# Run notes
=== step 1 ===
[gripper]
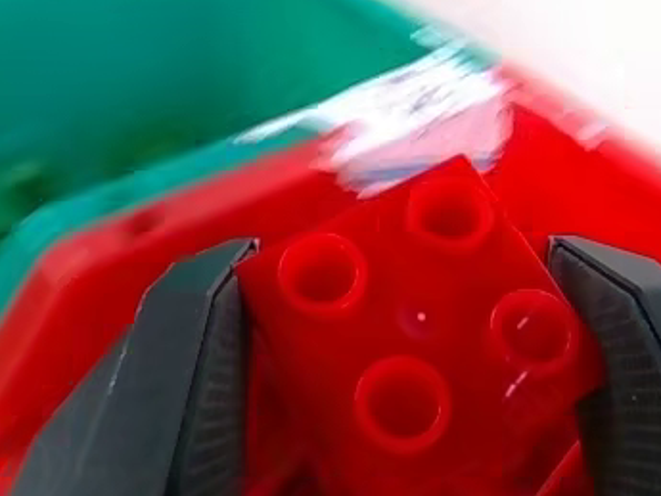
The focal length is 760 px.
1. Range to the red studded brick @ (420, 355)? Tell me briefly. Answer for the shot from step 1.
About 8.0cm.
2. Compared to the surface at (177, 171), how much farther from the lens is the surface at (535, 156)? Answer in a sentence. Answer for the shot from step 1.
The surface at (535, 156) is farther by 4.5cm.
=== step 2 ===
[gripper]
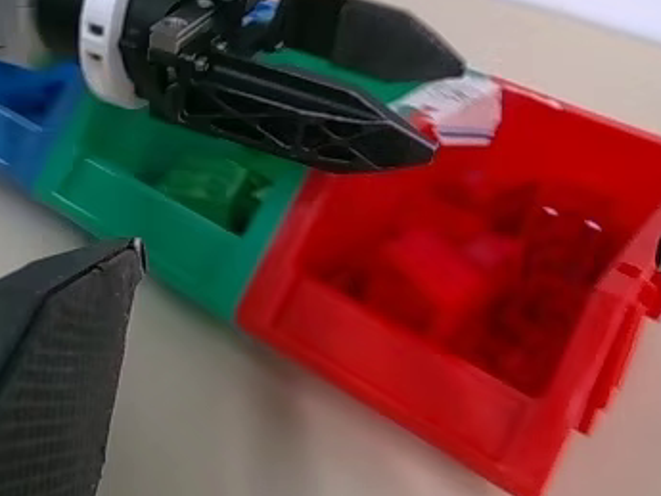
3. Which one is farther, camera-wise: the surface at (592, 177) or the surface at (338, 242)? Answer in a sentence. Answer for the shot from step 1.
The surface at (592, 177) is the farther one.
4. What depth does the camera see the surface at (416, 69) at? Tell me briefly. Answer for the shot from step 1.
About 22.2cm from the camera.
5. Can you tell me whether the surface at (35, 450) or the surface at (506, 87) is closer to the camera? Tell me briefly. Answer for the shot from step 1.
Going with the surface at (35, 450).
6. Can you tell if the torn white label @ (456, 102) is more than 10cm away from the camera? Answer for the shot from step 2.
Yes
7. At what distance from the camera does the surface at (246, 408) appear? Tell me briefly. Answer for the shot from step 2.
Roughly 28.0cm.
